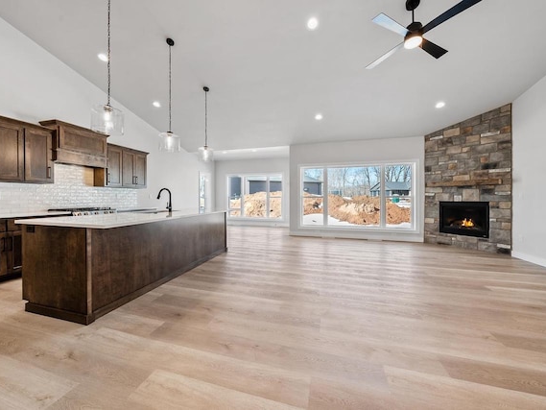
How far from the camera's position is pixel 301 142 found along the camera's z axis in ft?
23.0

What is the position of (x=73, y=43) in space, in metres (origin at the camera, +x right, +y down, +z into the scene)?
(-3.34, -2.69, 3.99)

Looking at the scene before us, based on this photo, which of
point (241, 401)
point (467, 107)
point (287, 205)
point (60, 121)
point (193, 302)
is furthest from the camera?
point (287, 205)

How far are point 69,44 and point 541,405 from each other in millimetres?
6671

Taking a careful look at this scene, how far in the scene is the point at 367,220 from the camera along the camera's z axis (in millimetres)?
6887

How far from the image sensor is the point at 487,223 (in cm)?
520

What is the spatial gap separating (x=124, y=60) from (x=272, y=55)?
2.68m

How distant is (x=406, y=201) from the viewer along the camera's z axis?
21.5 feet

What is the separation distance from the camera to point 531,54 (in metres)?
3.61

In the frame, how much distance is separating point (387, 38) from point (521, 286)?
366 cm

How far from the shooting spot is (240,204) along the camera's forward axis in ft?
32.6

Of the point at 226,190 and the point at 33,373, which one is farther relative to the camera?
the point at 226,190

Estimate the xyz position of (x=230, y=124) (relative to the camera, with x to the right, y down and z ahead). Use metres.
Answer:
(-1.06, -1.99, 6.02)

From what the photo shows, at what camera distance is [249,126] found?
611 cm

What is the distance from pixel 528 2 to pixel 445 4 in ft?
2.91

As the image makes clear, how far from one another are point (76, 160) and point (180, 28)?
2884mm

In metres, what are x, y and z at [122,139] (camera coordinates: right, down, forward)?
(-3.48, -1.51, 5.54)

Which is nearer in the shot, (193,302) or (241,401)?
(241,401)

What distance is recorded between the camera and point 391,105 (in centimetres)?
502

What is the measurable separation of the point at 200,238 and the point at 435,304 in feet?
10.7

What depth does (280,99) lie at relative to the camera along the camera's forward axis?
4.99 meters

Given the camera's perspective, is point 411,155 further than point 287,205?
No

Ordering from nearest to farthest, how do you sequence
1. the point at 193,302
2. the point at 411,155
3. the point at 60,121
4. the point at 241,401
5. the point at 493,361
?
the point at 241,401 → the point at 493,361 → the point at 193,302 → the point at 60,121 → the point at 411,155
